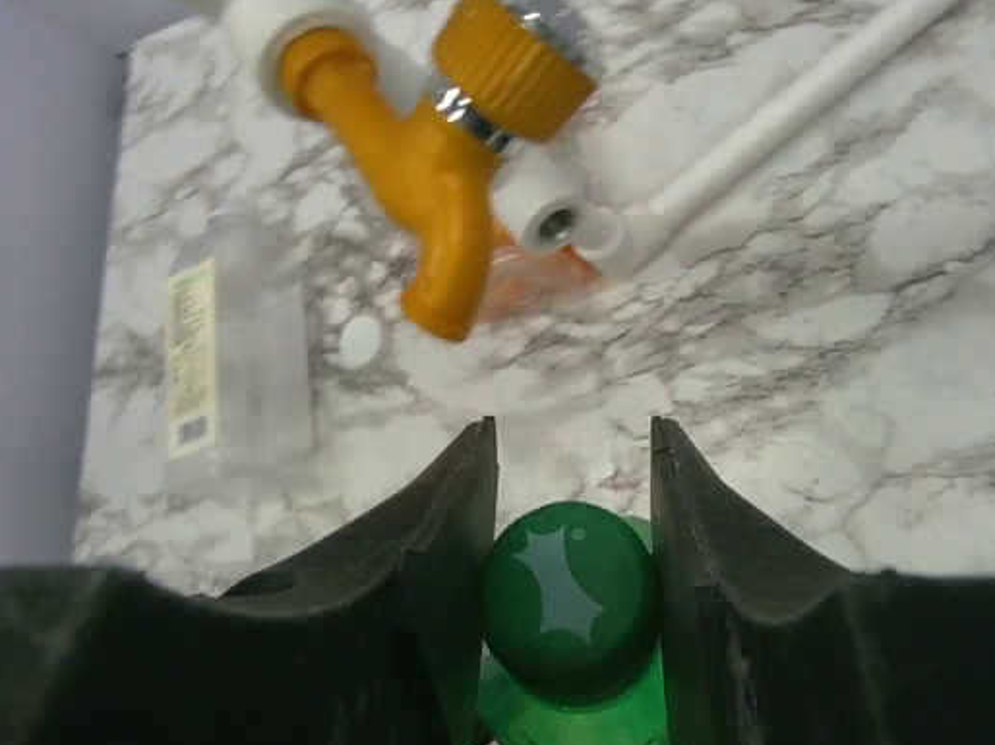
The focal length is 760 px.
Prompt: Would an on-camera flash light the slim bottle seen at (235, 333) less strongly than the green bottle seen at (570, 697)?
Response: yes

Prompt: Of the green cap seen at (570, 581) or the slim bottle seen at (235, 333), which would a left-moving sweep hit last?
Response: the slim bottle

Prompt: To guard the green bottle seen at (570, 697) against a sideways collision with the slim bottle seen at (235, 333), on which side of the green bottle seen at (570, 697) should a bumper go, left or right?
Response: left

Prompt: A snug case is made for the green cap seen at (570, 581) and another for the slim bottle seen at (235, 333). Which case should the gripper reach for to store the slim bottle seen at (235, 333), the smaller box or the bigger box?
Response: the bigger box

